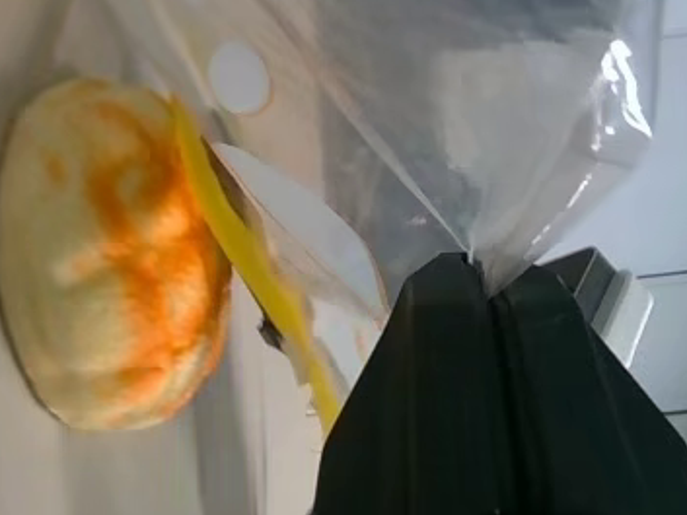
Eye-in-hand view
ok so the surface at (481, 420) and the surface at (74, 103), which one is further away from the camera in this shot
=> surface at (74, 103)
Depth reading at the surface at (639, 409), in cm? Just the number.
=> 6.6
Is the surface at (119, 168) set back farther from the camera than the surface at (538, 500)?
=> Yes
Need depth of the surface at (53, 343) from the camera. (in cm) Just the number.
=> 17.9
From the camera, how far is the surface at (92, 98), in cm? Just the number.
=> 19.2
